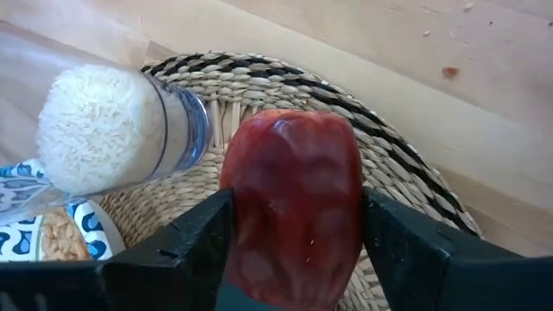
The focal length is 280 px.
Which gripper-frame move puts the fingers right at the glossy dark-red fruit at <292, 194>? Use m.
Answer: left: 0.005 m, up: 0.011 m, back: 0.014 m
